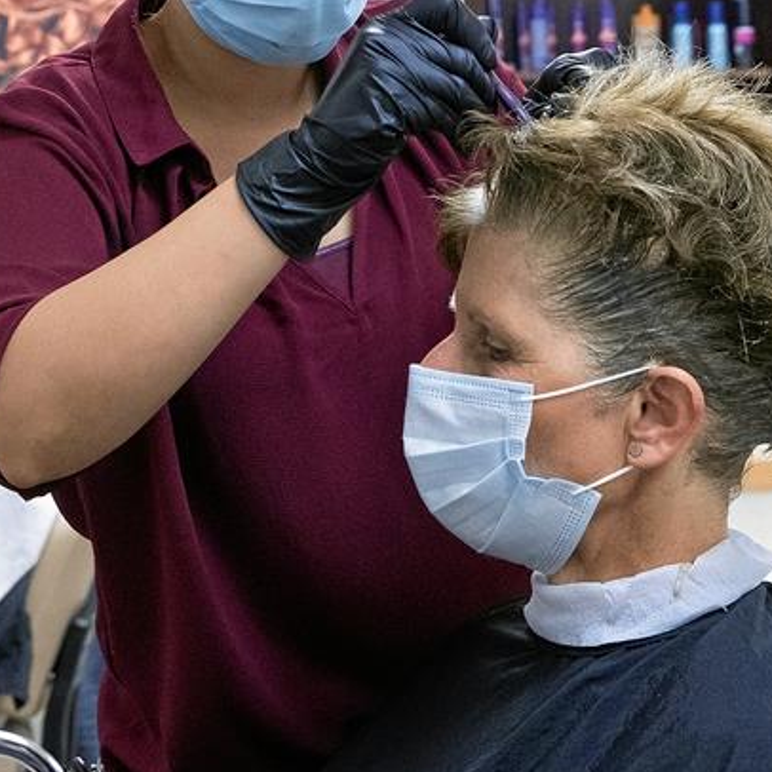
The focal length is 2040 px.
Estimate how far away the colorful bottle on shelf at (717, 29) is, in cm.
530.7
